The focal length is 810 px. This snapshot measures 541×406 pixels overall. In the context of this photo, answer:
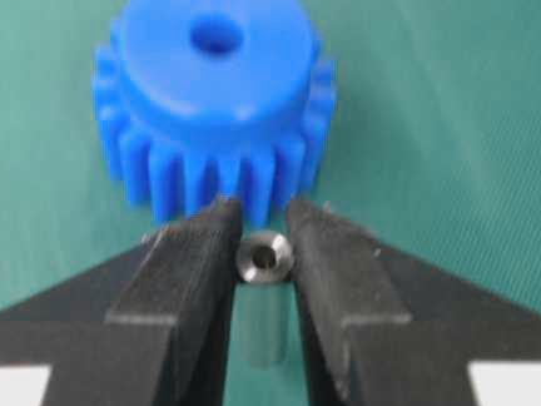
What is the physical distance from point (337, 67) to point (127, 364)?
0.636ft

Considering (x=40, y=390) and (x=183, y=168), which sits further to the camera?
(x=183, y=168)

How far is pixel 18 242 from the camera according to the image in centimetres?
22.0

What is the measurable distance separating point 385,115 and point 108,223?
3.54 inches

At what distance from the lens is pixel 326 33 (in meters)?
0.26

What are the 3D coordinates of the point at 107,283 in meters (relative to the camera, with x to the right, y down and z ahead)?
(-0.020, 0.010, 0.097)

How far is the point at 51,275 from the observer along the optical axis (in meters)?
0.22

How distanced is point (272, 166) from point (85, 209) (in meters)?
0.06

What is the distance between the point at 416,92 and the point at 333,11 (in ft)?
0.13

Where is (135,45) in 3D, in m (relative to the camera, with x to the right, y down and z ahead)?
(-0.033, -0.038, 0.198)

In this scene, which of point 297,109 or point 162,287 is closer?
point 162,287

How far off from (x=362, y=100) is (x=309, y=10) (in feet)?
0.13

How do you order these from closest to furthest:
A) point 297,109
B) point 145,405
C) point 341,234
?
point 145,405 < point 341,234 < point 297,109

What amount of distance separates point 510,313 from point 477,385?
16mm

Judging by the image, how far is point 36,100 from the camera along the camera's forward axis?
0.798ft

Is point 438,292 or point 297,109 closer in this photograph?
point 438,292

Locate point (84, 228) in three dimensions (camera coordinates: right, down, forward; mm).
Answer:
(-51, 7, 224)

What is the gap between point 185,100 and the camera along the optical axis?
0.19 meters

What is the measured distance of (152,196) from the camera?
0.743ft

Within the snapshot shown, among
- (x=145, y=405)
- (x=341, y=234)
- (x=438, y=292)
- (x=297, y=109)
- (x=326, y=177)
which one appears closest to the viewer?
(x=145, y=405)

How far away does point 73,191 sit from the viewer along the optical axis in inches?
9.02

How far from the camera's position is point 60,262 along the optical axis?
0.715 feet

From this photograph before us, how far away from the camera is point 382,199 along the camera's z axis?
0.773 feet
